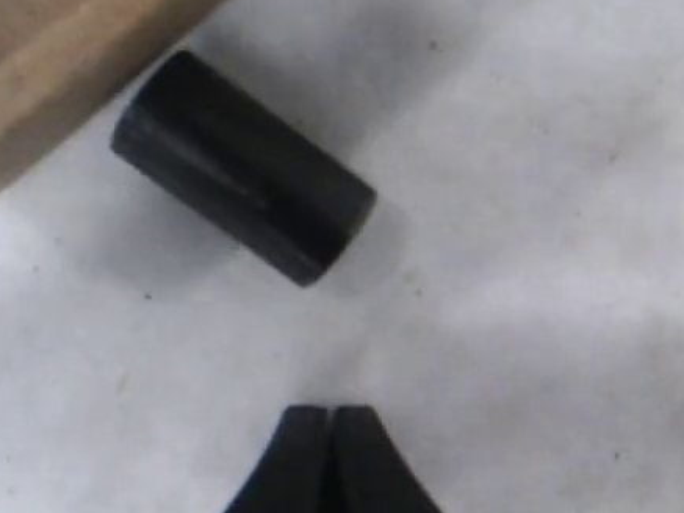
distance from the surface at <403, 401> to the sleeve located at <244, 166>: 4.7 cm
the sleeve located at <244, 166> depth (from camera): 10.2 cm
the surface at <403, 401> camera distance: 12.3 cm
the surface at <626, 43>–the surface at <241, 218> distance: 6.4 cm
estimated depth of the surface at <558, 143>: 11.9 cm
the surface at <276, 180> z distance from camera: 10.3 cm
